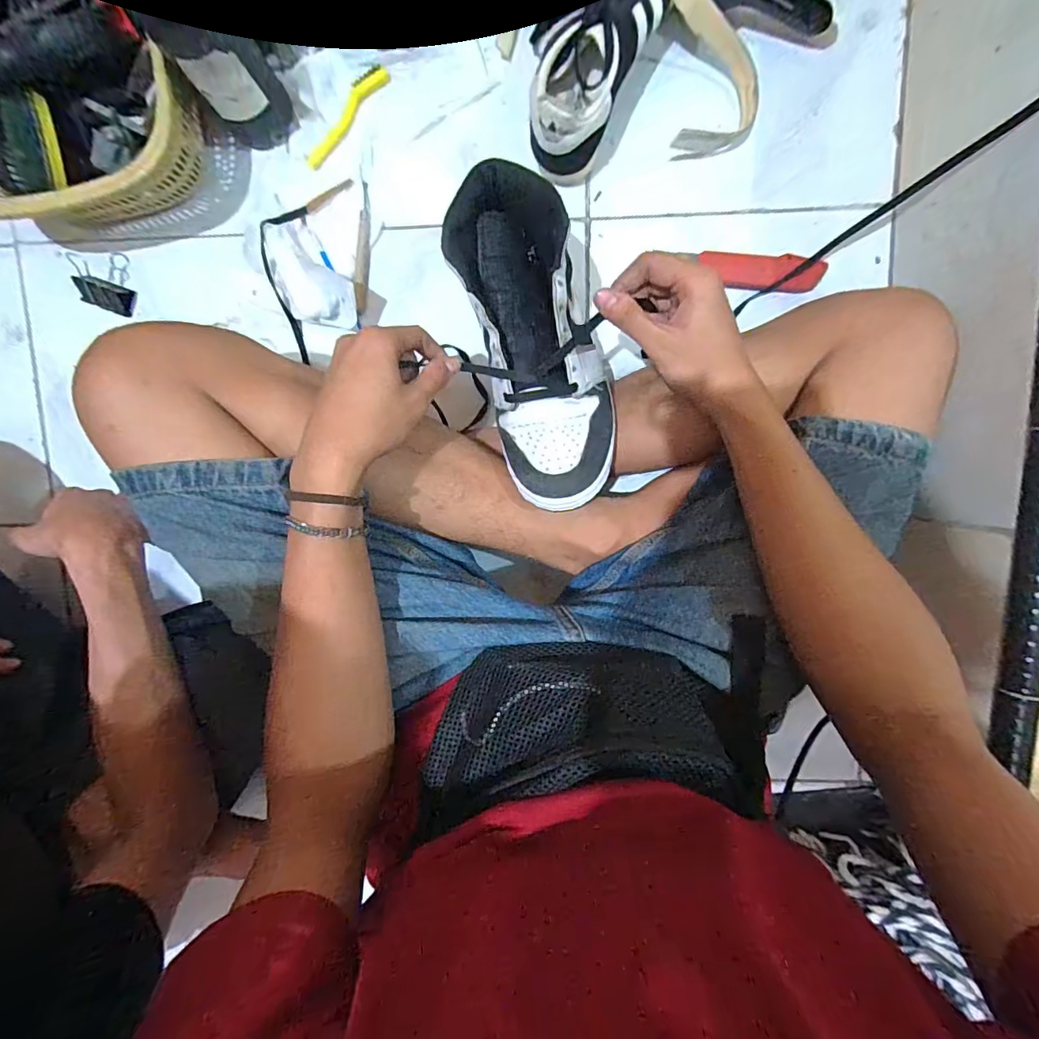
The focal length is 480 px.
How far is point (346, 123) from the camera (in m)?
0.454
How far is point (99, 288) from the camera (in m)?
0.468
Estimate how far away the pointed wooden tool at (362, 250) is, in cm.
47.8
